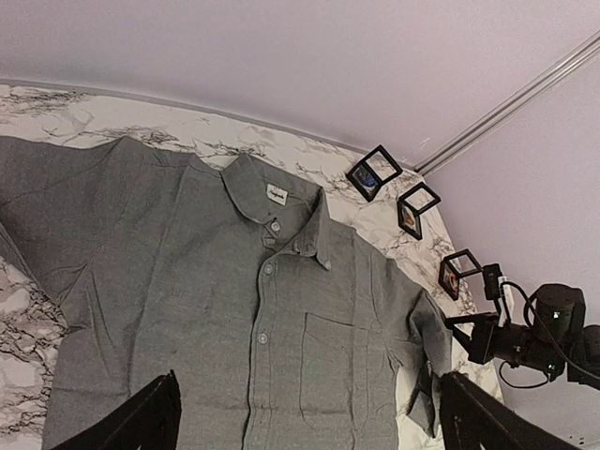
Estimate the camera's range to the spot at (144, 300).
27.9 centimetres
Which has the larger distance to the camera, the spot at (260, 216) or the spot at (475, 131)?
The spot at (475, 131)
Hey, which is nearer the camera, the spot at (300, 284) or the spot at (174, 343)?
The spot at (174, 343)
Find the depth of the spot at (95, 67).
32.8 centimetres
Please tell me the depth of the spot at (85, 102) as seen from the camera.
32.3 centimetres
